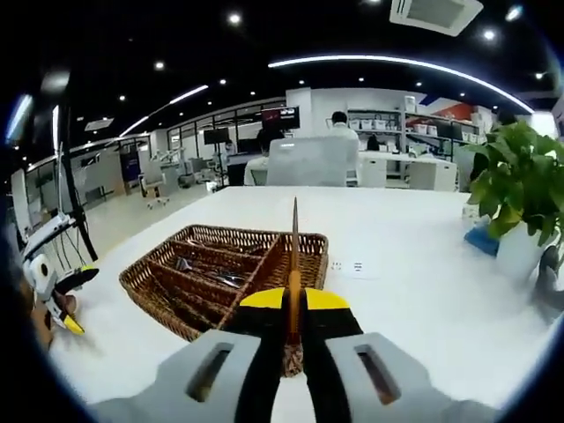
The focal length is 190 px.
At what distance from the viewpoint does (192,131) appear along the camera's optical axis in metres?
4.893

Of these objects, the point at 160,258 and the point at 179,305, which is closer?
the point at 179,305

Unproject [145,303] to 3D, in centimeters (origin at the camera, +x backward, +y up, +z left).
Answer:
(-18.0, -14.4, 21.2)

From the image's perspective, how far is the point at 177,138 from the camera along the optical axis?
4.950 metres

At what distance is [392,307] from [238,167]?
12.954ft

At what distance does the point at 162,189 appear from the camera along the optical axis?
366.3cm

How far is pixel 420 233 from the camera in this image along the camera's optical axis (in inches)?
15.80

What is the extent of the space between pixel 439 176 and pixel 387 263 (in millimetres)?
2546

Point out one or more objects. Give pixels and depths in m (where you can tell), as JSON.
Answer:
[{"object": "potted plant", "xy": [515, 194]}, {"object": "wicker tray", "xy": [220, 278], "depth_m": 0.294}]

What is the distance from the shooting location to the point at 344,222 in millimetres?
509

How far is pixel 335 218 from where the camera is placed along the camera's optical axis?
537 millimetres

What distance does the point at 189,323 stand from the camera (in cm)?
20.0

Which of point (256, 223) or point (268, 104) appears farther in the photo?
point (268, 104)

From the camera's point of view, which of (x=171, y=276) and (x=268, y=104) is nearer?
(x=171, y=276)

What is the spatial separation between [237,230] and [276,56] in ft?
11.782

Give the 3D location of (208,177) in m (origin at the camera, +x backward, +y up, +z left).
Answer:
(-4.660, 0.747, 2.233)

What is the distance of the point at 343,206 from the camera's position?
62.8 centimetres

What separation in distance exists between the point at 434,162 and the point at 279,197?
95.41 inches
